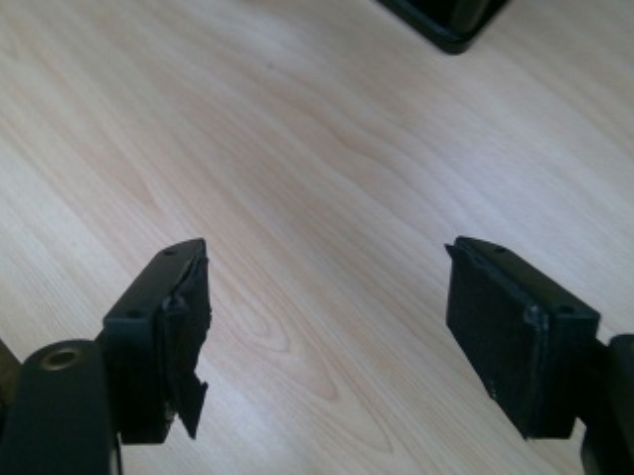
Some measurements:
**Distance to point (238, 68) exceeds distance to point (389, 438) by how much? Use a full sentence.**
Along the viewing axis, point (238, 68) lies beyond point (389, 438) by 1.5 inches.

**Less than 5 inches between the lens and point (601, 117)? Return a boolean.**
False

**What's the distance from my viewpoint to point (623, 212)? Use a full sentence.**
Point (623, 212) has a depth from the camera of 9.5 inches.

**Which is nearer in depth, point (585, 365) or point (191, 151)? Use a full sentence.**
Measured from the camera, the closer of point (585, 365) and point (191, 151) is point (585, 365).

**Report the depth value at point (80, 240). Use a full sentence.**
The depth of point (80, 240) is 9.9 inches.

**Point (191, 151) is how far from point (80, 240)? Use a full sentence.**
Measured in 3D, the distance from point (80, 240) to point (191, 151) is 3.4 inches.

